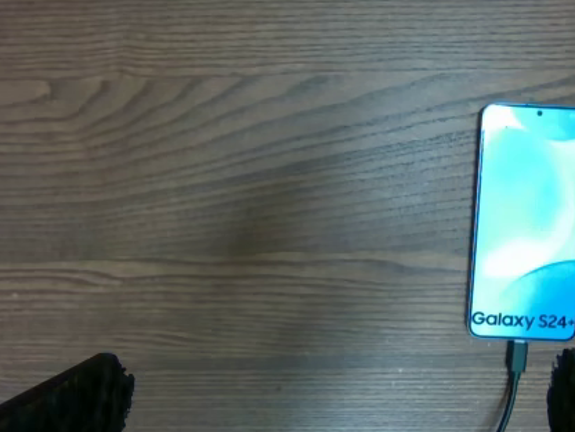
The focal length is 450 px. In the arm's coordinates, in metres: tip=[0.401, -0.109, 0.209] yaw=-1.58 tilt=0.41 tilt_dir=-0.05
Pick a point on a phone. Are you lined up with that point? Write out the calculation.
Phone: pixel (534, 223)
Where the gripper would land: (337, 254)
Offset right in the image ≈ 0.131 m
Offset up in the image ≈ 0.023 m
Image right, in the arm's axes = (cos(yaw), sin(yaw)) = (cos(-1.58), sin(-1.58)) = (-0.009, -1.000)
Image up, in the arm's axes = (-sin(yaw), cos(yaw)) = (1.000, -0.009)
Move = offset right × image right + offset up × image up = 0.131 × (-0.009, -1.000) + 0.023 × (1.000, -0.009) = (0.022, -0.131) m
Goal = tip + move = (0.401, -0.109) + (0.022, -0.131) = (0.423, -0.240) m
Length of the move = √(0.022² + (-0.131)²) = 0.133 m
Lined up (within 0.02 m)? 0.133 ≥ 0.02, so no
